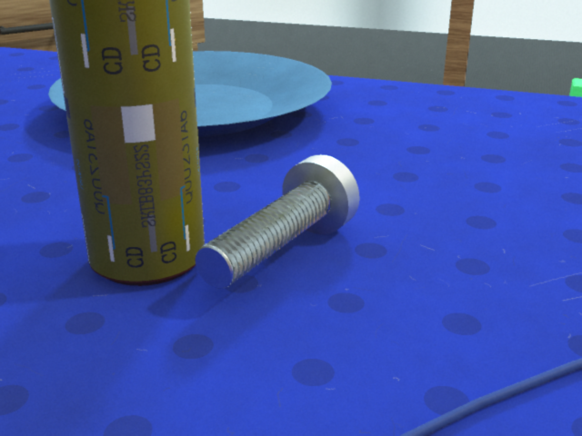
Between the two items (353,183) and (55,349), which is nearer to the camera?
(55,349)

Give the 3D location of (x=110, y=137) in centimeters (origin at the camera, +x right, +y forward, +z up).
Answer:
(-7.0, 26.5, 3.1)

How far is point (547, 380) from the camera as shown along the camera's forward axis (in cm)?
24.0

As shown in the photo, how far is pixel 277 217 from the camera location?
300 mm

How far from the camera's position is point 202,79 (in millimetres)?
584

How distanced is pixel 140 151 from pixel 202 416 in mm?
105

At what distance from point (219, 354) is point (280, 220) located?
70 millimetres

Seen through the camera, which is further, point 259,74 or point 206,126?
point 259,74

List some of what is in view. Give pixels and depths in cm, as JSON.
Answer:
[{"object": "bolt", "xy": [283, 220], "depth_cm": 30.3}]

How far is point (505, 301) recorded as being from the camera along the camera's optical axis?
28.9 centimetres

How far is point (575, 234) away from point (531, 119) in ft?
0.616

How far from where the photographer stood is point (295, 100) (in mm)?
513

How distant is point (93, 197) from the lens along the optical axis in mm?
281

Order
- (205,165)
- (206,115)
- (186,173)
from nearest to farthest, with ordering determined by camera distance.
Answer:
(186,173)
(205,165)
(206,115)

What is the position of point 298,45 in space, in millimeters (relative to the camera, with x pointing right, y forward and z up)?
(50, 4396, 1107)

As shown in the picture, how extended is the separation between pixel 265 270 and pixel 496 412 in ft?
0.403

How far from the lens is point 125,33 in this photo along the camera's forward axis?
0.813ft

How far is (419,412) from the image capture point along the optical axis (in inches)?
9.00
